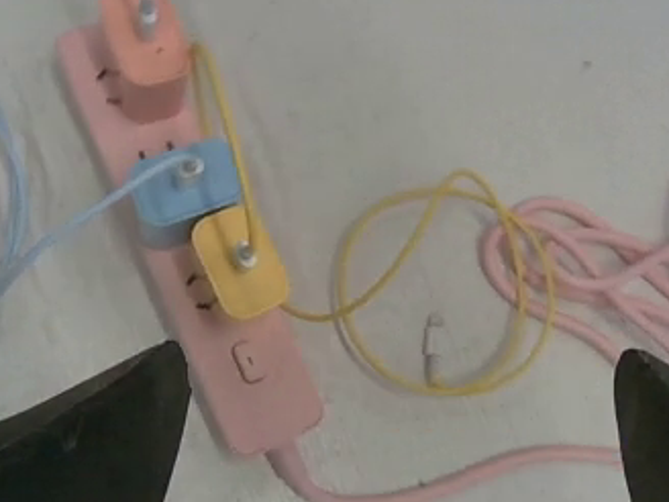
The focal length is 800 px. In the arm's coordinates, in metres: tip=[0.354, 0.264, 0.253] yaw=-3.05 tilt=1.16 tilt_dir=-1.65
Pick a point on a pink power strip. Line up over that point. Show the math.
Pink power strip: at (253, 386)
Where the gripper would land: (236, 424)
Gap right in the picture ≈ 0.006 m
Gap up in the picture ≈ 0.017 m
Picture right, in the arm's axes = (cos(yaw), sin(yaw)) = (cos(-3.05), sin(-3.05)) = (-0.996, -0.091)
Picture up, in the arm's axes = (-sin(yaw), cos(yaw)) = (0.091, -0.996)
Move = gap right × picture right + gap up × picture up = 0.006 × (-0.996, -0.091) + 0.017 × (0.091, -0.996) = (-0.004, -0.017) m
Target = tip + move = (0.354, 0.264) + (-0.004, -0.017) = (0.350, 0.247) m
Length of the move = √((-0.004)² + (-0.017)²) = 0.017 m
Lined up to begin with (within 0.02 m)? 0.017 < 0.02, so yes
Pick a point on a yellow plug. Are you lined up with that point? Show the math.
Yellow plug: at (249, 274)
Where the gripper would land: (236, 424)
Gap right in the picture ≈ -0.005 m
Gap up in the picture ≈ 0.056 m
Picture right, in the arm's axes = (cos(yaw), sin(yaw)) = (cos(-3.05), sin(-3.05)) = (-0.996, -0.091)
Picture up, in the arm's axes = (-sin(yaw), cos(yaw)) = (0.091, -0.996)
Move = gap right × picture right + gap up × picture up = -0.005 × (-0.996, -0.091) + 0.056 × (0.091, -0.996) = (0.010, -0.055) m
Target = tip + move = (0.354, 0.264) + (0.010, -0.055) = (0.364, 0.209) m
Length of the move = √(0.010² + (-0.055)²) = 0.056 m
Lined up (within 0.02 m)? 0.056 ≥ 0.02, so no
